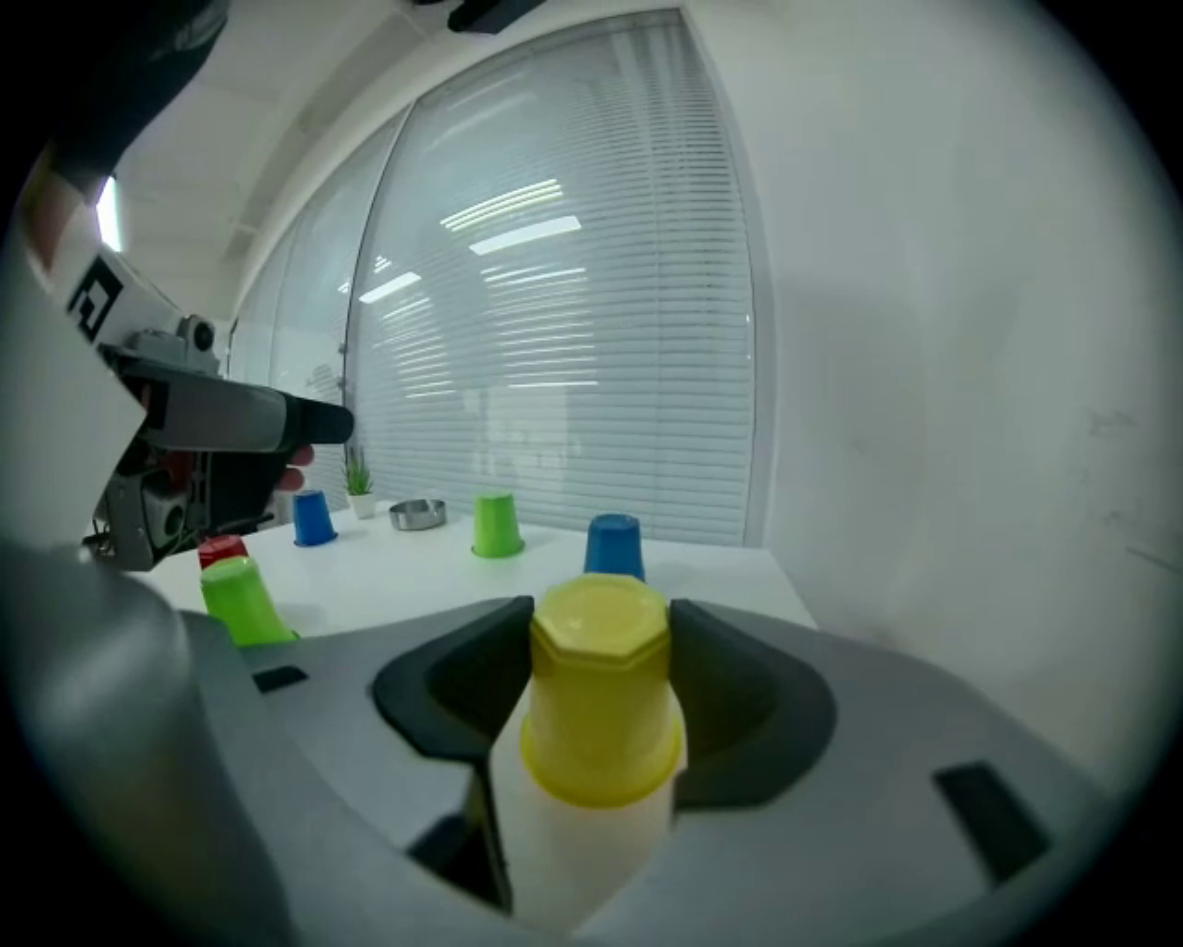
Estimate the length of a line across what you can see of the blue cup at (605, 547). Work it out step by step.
True size: about 4.7 cm
Endpoints: (586, 547), (640, 547)
Apparent size = 640 - 586 = 54 px
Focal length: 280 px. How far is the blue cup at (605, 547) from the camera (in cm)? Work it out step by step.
Distance = focal length * true size / apparent size = 280 * 4.7 / 54 = 24.4 cm
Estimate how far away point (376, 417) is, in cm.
62.8
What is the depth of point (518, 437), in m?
0.512
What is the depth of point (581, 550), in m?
0.368
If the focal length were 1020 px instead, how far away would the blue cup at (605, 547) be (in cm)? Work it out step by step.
Distance = focal length * true size / apparent size = 1020 * 4.7 / 54 = 88.8 cm
